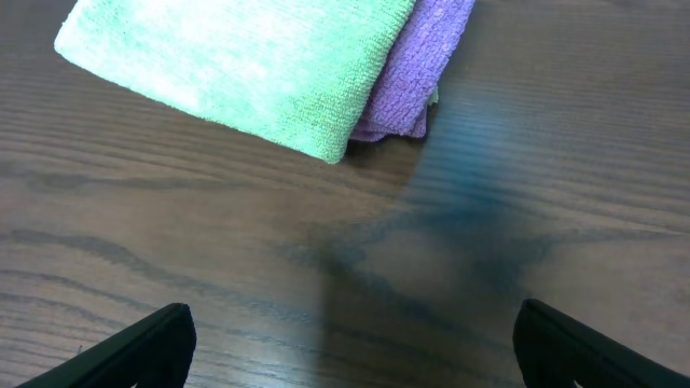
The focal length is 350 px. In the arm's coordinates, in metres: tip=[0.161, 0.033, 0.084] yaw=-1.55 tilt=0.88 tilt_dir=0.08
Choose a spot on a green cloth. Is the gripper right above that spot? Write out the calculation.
Green cloth: at (266, 65)
Where the gripper would land: (357, 335)
Gap right in the image ≈ -0.036 m
Gap up in the image ≈ 0.105 m
Image right, in the arm's axes = (cos(yaw), sin(yaw)) = (cos(-1.55), sin(-1.55)) = (0.021, -1.000)
Image up, in the arm's axes = (-sin(yaw), cos(yaw)) = (1.000, 0.021)
Move = gap right × image right + gap up × image up = -0.036 × (0.021, -1.000) + 0.105 × (1.000, 0.021) = (0.104, 0.038) m
New position = tip + move = (0.161, 0.033) + (0.104, 0.038) = (0.265, 0.071) m
Distance to move = √(0.104² + 0.038²) = 0.111 m
Lined up (within 0.02 m)? 0.111 ≥ 0.02, so no
